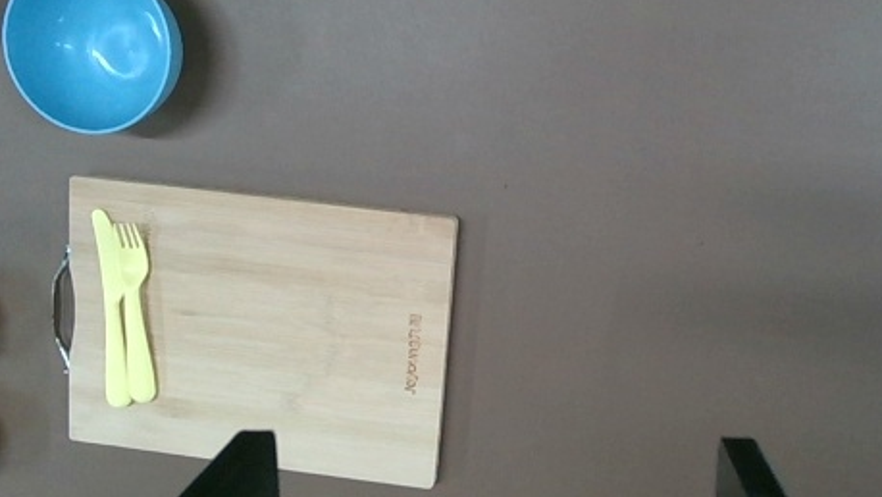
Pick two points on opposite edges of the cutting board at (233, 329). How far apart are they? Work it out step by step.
Physical size ≈ 34.3 cm
Edges: (63, 311), (448, 353)
Size in the image = sqrt((448 - 63)^2 + (353 - 311)^2) = 387 px
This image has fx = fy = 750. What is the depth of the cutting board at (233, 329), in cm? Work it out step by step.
Depth = focal length * physical size / size in the image = 750 * 34.3 / 387 = 66.5 cm
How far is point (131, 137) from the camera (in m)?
0.63
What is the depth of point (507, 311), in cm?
63.1
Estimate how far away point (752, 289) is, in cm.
61.9
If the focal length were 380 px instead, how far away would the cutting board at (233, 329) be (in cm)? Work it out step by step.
Depth = focal length * physical size / size in the image = 380 * 34.3 / 387 = 33.7 cm
